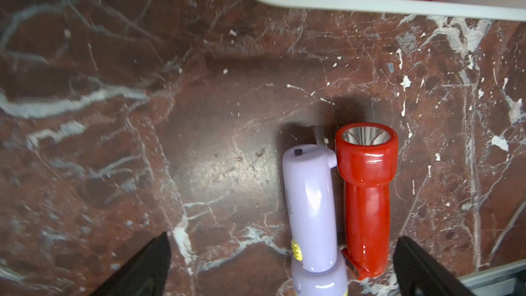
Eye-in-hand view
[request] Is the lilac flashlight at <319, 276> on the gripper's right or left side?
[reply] Right!
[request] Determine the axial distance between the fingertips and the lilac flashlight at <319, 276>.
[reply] Approx. 2 inches.
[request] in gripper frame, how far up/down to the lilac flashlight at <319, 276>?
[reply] Down: 4 inches.
